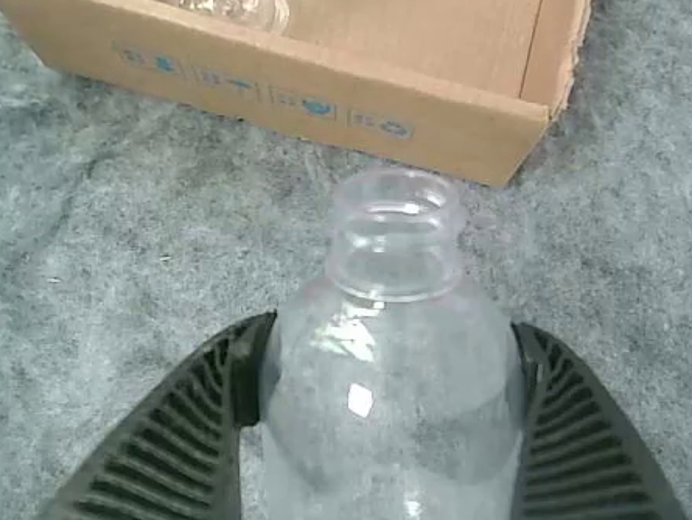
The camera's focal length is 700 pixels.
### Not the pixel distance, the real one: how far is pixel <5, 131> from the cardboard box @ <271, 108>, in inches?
Estimated: 3.4 inches.

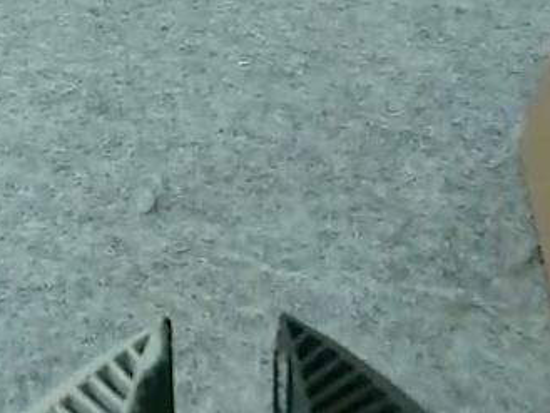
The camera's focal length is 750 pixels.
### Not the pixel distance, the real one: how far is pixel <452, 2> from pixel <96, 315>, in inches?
Estimated: 11.2 inches.

